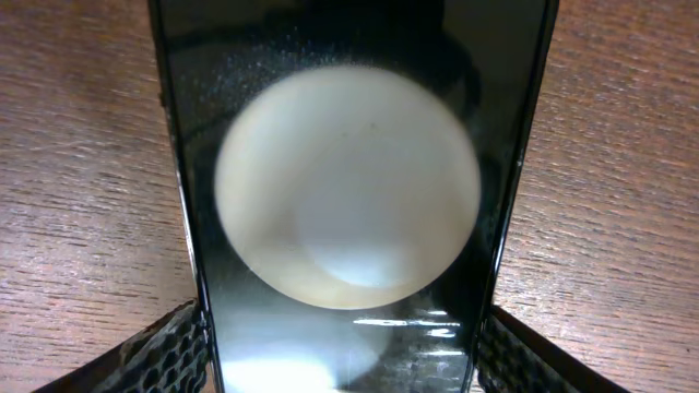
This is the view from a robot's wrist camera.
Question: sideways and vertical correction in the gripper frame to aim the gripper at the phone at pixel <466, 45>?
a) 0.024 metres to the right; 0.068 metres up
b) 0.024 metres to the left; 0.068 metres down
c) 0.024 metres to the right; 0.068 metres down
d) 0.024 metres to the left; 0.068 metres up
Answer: a

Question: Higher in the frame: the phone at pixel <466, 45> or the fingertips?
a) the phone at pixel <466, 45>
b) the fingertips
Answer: a

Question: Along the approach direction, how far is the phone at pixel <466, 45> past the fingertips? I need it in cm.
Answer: 0.6 centimetres

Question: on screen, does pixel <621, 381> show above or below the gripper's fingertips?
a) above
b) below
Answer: b

